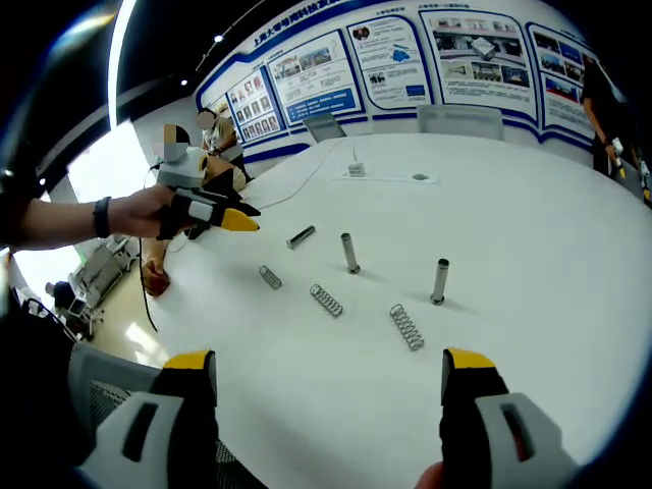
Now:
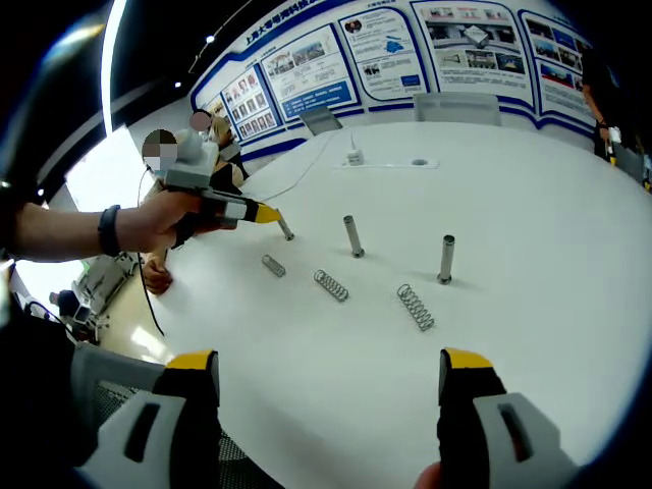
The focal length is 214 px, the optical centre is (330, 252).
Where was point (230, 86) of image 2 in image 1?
[236, 87]
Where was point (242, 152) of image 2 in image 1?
[245, 154]
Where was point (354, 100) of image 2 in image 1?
[358, 107]
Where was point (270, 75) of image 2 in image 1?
[276, 79]
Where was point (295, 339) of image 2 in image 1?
[290, 352]
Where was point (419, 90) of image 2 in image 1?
[423, 100]
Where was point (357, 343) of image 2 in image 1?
[349, 359]
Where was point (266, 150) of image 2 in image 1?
[268, 153]
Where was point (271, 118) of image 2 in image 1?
[275, 122]
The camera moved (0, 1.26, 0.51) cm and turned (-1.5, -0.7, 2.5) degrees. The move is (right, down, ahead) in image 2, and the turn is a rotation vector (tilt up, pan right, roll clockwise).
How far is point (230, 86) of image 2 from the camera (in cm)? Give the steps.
Same point in image 1: (236, 87)
Lens distortion: too large to triangulate
Depth ~ 238.3 cm
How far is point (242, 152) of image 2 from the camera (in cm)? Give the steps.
Same point in image 1: (245, 154)
Lens distortion: too large to triangulate
Depth ~ 336.9 cm
